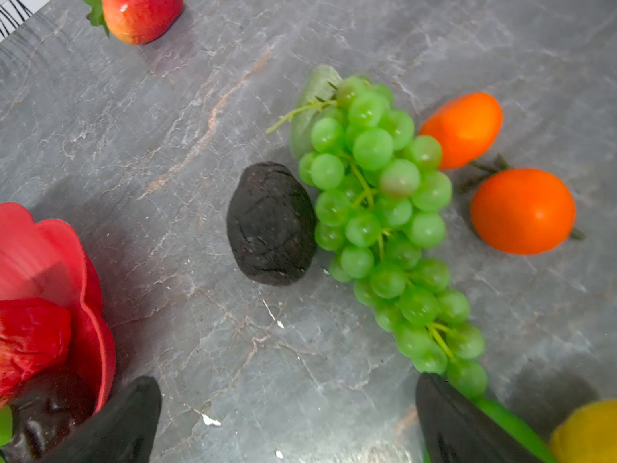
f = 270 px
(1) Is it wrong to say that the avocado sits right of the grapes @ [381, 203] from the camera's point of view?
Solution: Yes.
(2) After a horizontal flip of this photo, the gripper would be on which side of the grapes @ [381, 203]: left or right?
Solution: Right.
